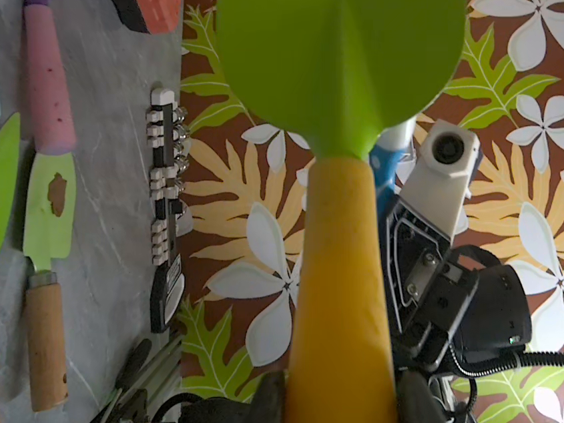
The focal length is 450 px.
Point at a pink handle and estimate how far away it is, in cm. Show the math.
Position in the image: (49, 93)
Edge pixels: (34, 5), (57, 154)
Span in the image = sqrt((57 - 34)**2 + (154 - 5)**2) = 151 px
Physical span ~ 10.3 cm
Distance from the camera = focal length * physical span / span in the image = 450 * 10.3 / 151 = 30.7 cm
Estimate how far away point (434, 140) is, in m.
0.31
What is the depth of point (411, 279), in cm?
25.8
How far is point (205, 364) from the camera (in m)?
0.78
